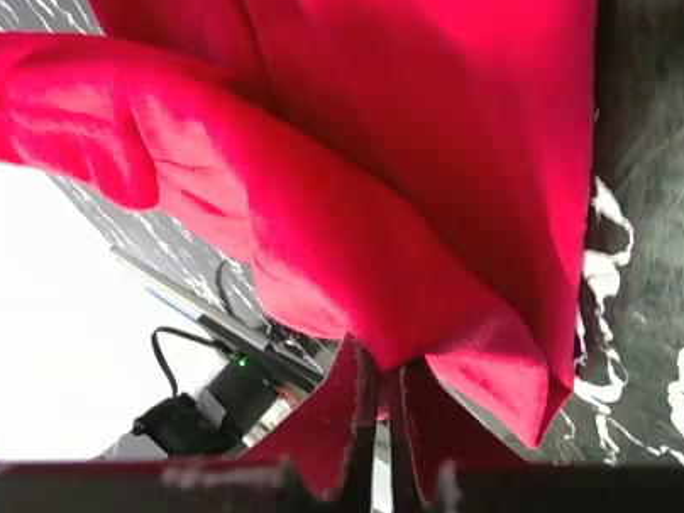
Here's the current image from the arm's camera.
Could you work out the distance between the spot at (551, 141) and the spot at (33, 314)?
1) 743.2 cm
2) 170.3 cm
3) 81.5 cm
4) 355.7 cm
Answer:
3
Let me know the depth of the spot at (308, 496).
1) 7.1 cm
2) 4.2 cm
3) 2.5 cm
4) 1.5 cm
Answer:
2
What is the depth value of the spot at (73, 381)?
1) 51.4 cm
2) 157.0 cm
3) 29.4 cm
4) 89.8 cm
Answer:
4
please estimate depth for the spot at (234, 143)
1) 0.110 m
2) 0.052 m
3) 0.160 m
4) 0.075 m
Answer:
3
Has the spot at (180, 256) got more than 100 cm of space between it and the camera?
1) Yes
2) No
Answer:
2
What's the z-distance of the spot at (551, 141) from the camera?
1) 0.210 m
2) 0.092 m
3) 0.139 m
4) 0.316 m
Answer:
3
